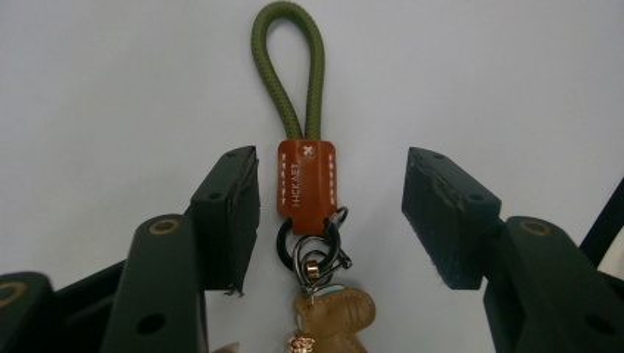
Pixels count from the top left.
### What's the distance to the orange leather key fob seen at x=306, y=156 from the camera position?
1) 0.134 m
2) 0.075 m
1)

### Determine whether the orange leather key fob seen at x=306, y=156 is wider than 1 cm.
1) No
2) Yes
2)

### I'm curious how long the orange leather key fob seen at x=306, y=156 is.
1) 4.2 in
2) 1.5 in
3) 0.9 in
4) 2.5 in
2)

